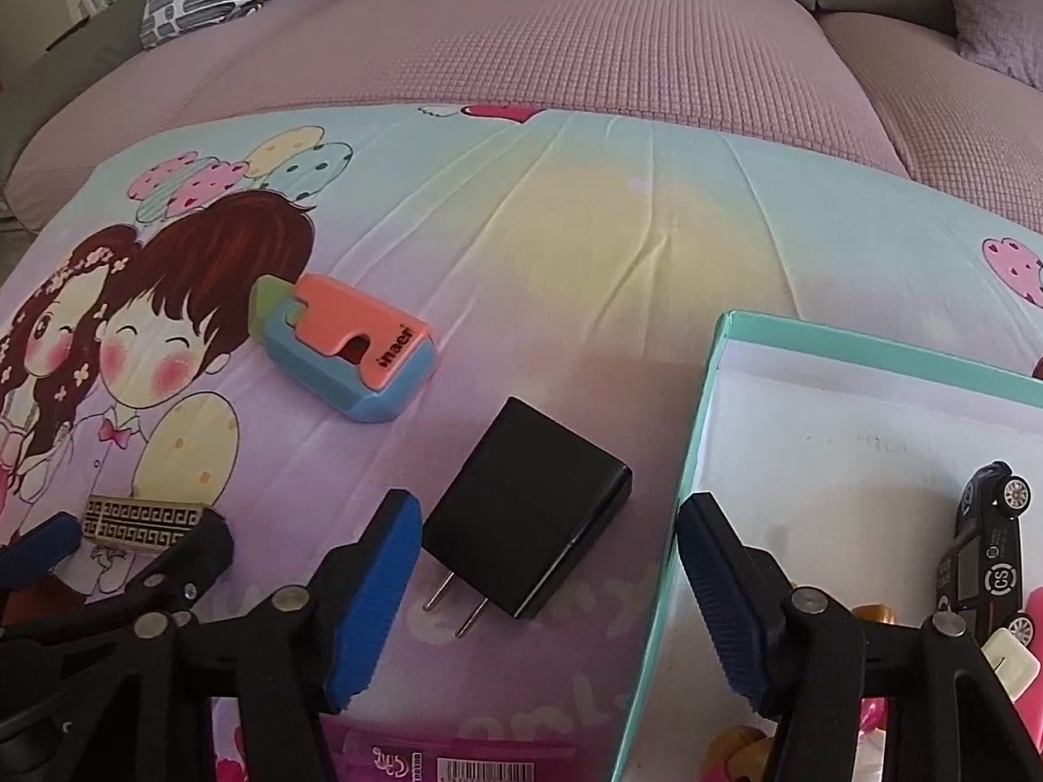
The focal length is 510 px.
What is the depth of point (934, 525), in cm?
13.3
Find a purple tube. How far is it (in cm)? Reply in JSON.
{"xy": [367, 758], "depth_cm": 10.6}
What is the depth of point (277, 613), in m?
0.063
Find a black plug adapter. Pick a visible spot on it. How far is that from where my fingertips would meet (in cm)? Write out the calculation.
Where the fingertips would meet: at (548, 506), depth ≈ 12.9 cm
Black plug adapter: at (537, 492), depth ≈ 13.3 cm
Ahead = object depth − fingertip depth = 13.3 − 12.9 = 0.4 cm
Right of the fingertips ≈ -0.3 cm
Down from the fingertips ≈ -0.3 cm
Distance = √(ahead² + right² + down²) = √(0.4² + (-0.3)² + (-0.3)²) = 0.6 cm
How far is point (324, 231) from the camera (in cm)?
23.1
